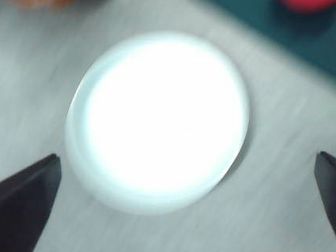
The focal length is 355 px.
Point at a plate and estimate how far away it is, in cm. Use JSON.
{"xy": [159, 120], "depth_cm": 38.1}
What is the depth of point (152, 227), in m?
0.34
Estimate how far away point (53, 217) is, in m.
0.36
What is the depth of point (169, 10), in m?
0.43
